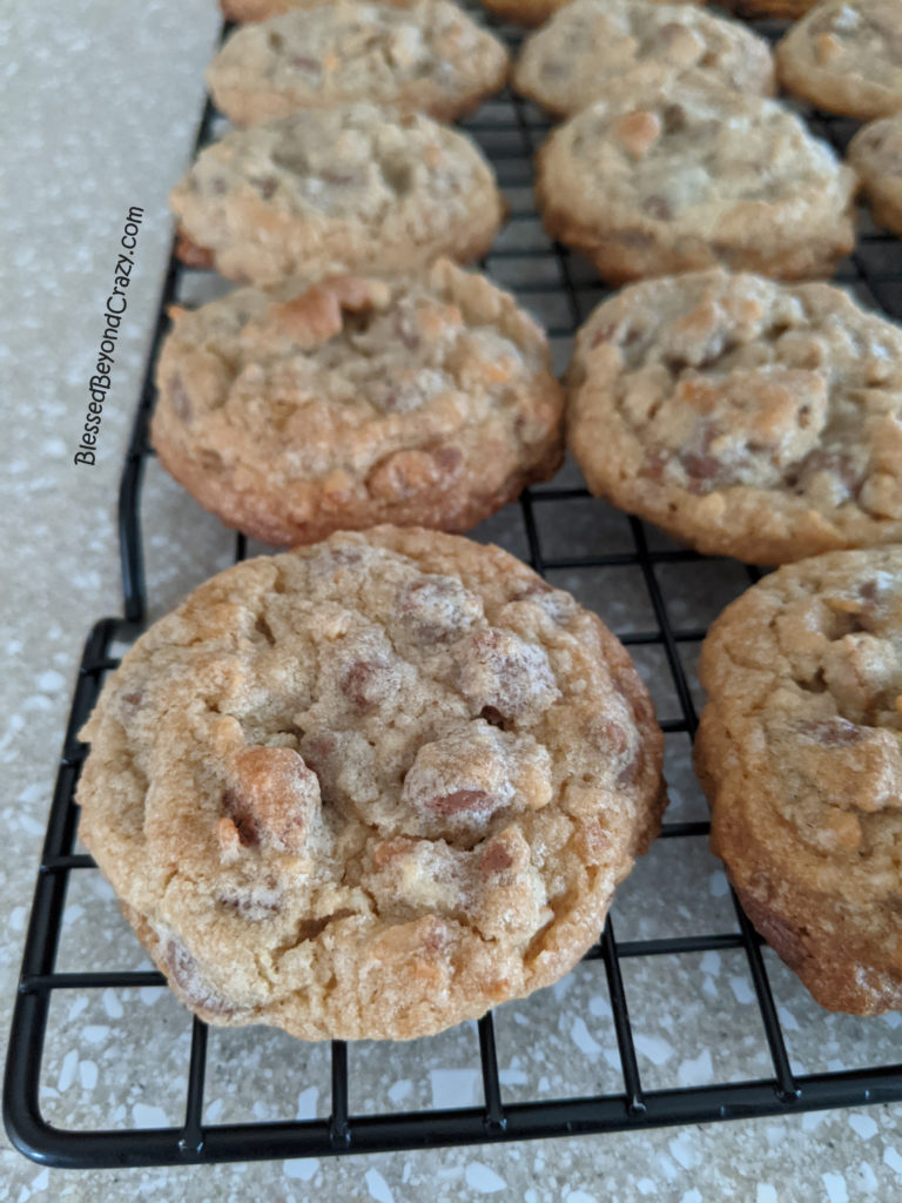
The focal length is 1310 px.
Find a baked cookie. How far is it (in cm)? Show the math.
Location: (371, 787)
Edge pixels: (83, 840), (655, 730)
Apparent size = √((655 − 83)² + (840 − 730)²) = 582 px
Physical size ≈ 7.8 cm
Depth = focal length × physical size ÷ apparent size = 1310 × 7.8 ÷ 582 = 17.6 cm
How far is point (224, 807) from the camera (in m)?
0.17
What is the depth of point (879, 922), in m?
0.17
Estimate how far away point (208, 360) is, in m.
0.22
